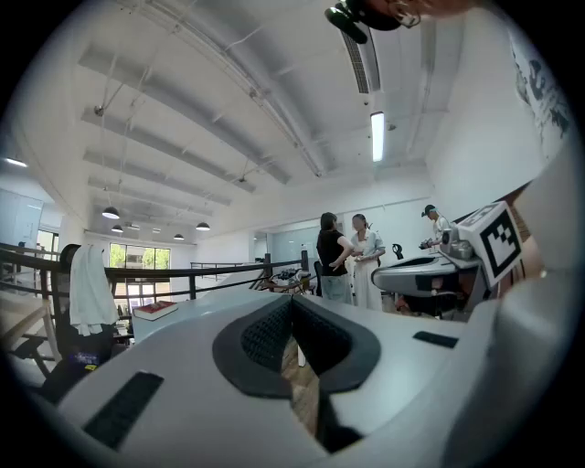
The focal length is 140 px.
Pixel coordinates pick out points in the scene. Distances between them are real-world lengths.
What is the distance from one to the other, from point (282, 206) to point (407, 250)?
384.7 centimetres

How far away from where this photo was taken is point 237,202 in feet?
18.654

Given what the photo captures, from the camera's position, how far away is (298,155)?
3.427 metres

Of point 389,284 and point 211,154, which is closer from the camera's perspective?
point 389,284

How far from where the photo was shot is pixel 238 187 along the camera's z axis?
484.5 centimetres

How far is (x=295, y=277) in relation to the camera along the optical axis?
203.3 centimetres

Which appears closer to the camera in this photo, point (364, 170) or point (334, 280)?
point (334, 280)

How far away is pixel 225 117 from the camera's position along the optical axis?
2093mm

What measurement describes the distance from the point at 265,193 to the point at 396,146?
4374mm

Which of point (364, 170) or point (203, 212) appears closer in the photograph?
point (364, 170)

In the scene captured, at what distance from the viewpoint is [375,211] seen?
323.7 centimetres

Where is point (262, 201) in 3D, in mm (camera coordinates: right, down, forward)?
(-1082, -1066, 5046)

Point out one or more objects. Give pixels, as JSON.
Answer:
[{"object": "closed red book", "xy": [154, 309]}]

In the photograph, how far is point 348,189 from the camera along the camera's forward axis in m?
3.623

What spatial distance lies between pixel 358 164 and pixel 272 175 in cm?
253.5

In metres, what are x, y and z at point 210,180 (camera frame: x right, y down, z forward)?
(-2.764, -1.690, 4.169)

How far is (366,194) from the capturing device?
336.9 cm

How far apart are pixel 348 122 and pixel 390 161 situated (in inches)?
68.07
